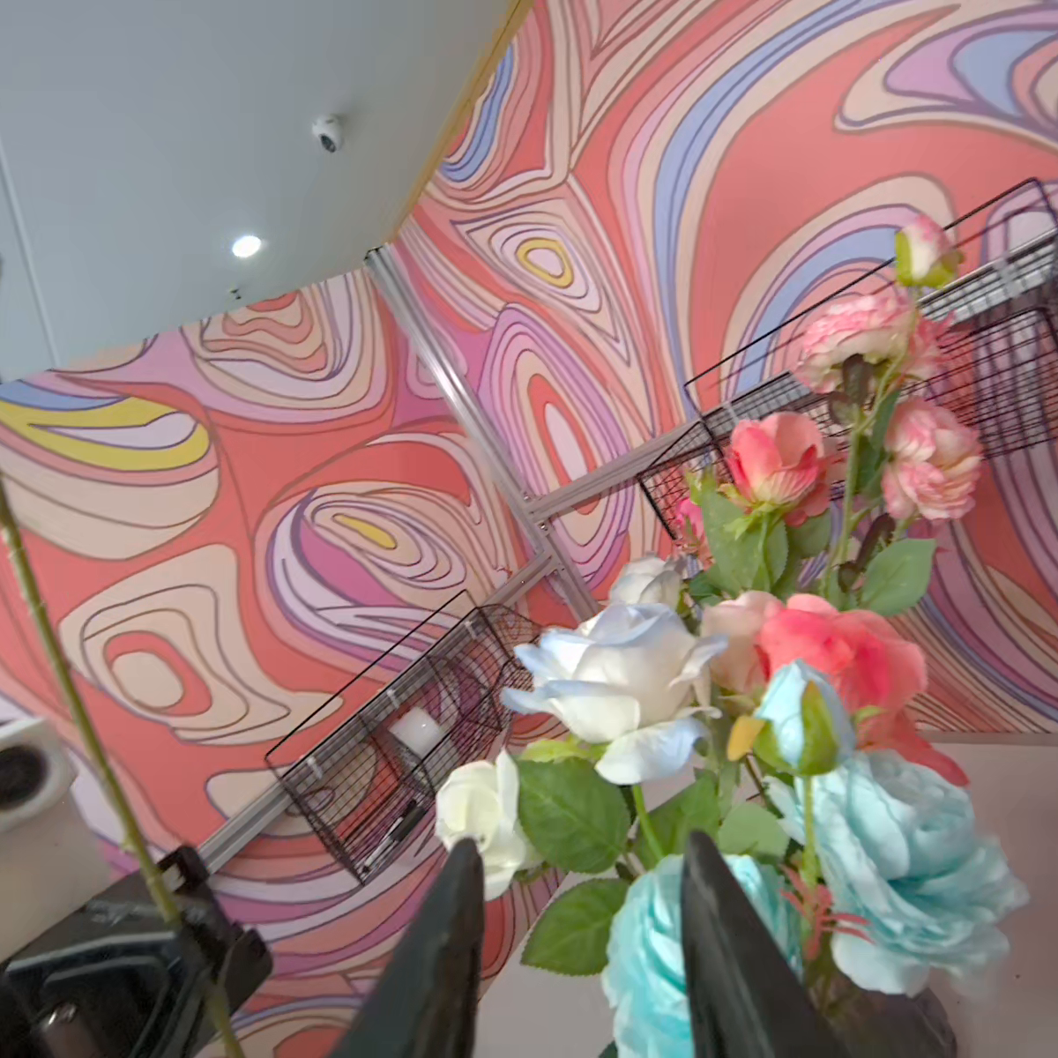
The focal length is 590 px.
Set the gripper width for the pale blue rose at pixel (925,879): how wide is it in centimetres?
5.7 centimetres
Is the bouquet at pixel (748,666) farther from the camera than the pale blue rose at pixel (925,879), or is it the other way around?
The bouquet
